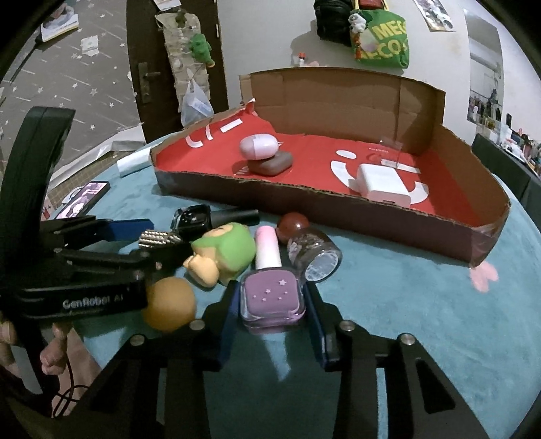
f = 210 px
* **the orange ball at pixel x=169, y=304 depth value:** 9.6 cm
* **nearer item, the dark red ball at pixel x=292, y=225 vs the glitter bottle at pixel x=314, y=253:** the glitter bottle
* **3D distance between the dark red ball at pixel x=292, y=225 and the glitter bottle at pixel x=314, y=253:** 3.2 cm
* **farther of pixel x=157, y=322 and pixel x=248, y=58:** pixel x=248, y=58
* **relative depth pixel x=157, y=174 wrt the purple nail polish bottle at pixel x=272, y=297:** 10.5 cm
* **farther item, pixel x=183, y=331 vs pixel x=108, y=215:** pixel x=108, y=215
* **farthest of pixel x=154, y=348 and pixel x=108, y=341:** pixel x=108, y=341
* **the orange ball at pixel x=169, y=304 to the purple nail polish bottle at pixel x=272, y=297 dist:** 5.5 cm
